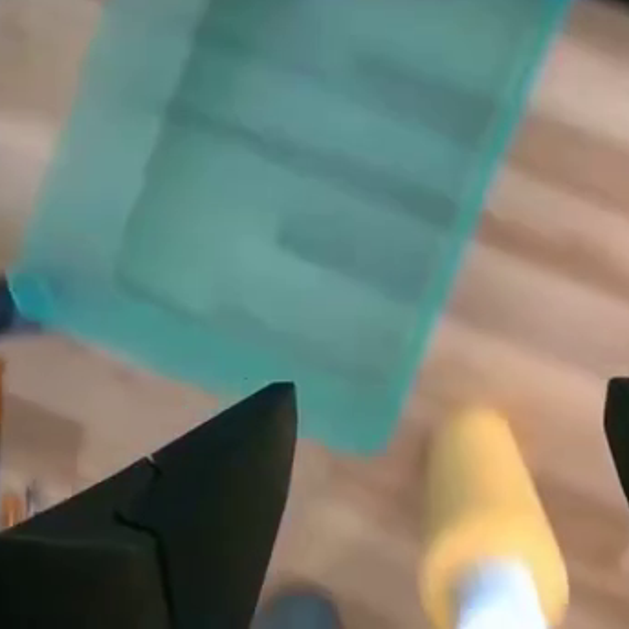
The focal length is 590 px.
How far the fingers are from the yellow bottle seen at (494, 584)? 9 cm.
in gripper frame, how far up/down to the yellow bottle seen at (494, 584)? 8 cm down.
